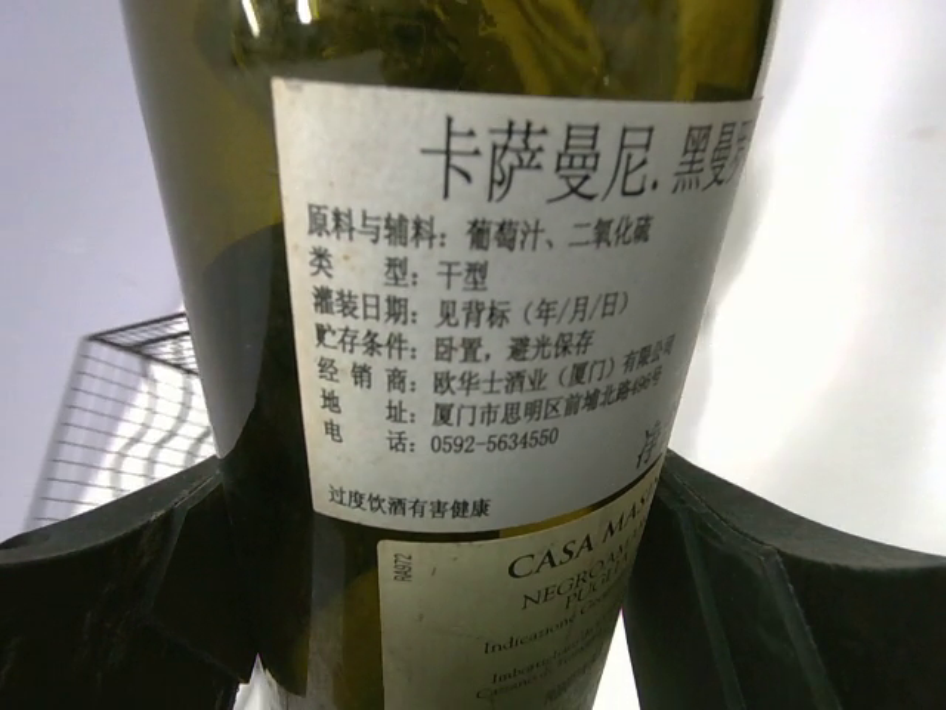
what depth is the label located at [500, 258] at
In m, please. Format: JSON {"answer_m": 0.057}
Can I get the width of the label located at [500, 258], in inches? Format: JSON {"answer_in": 2.0}
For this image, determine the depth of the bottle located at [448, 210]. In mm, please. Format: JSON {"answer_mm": 54}
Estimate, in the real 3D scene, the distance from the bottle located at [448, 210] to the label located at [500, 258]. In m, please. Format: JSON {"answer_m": 0.007}
